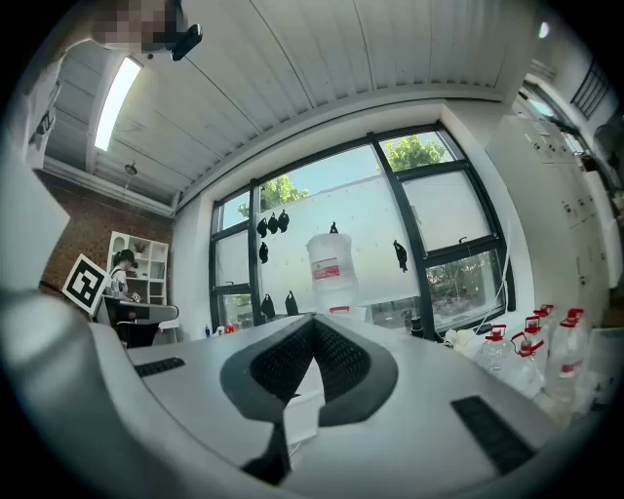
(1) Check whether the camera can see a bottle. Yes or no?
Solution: yes
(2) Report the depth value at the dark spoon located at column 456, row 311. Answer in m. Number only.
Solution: no dark spoon visible
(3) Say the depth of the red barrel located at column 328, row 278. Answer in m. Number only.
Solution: not in the image
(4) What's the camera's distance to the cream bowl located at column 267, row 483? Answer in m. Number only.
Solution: no cream bowl in view
